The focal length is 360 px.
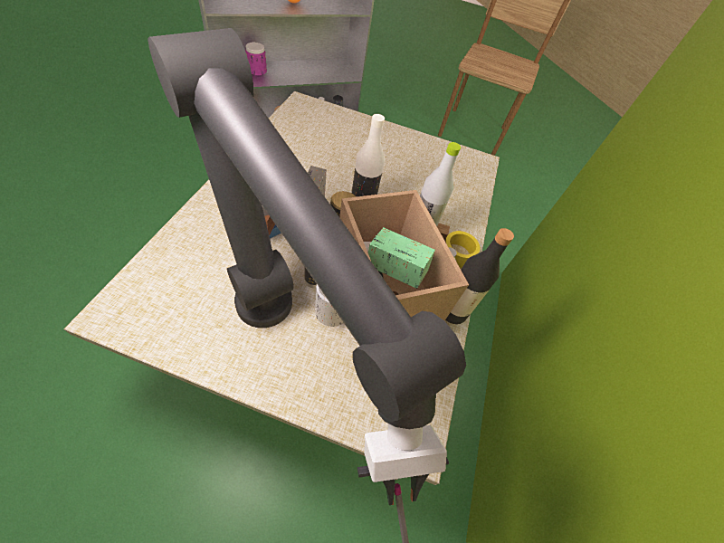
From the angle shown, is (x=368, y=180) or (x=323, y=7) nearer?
(x=368, y=180)

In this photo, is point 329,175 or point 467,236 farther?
point 329,175

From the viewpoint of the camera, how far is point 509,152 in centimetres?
247.8

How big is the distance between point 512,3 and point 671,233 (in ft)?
6.684

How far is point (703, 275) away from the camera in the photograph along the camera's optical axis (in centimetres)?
63.0

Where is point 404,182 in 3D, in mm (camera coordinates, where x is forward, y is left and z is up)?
(1209, -140, 297)

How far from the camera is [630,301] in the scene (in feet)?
2.603

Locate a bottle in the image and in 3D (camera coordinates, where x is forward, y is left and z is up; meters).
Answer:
[440,184], at (0.901, -0.195, 0.217)

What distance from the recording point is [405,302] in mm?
754

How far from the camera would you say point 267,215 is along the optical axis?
3.013ft

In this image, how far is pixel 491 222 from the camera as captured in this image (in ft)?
6.714

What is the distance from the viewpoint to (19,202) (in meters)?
1.690

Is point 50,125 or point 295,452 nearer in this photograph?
point 295,452

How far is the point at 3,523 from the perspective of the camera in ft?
3.396

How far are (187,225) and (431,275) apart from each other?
66.4 cm

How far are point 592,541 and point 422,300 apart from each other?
1.748ft

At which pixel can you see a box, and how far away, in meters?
[400,257], 0.807 meters

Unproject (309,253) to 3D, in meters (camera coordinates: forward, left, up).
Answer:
(0.461, 0.067, 0.022)

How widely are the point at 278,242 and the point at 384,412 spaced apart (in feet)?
2.104
